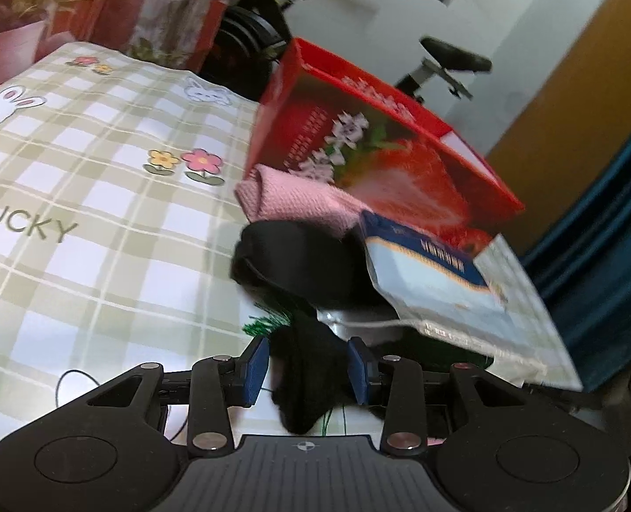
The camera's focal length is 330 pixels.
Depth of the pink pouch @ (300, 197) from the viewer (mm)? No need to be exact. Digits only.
277
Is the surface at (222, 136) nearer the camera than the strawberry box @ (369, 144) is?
no
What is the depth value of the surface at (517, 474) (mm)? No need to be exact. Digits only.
43
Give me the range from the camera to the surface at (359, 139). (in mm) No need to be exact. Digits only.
280
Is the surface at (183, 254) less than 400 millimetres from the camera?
yes
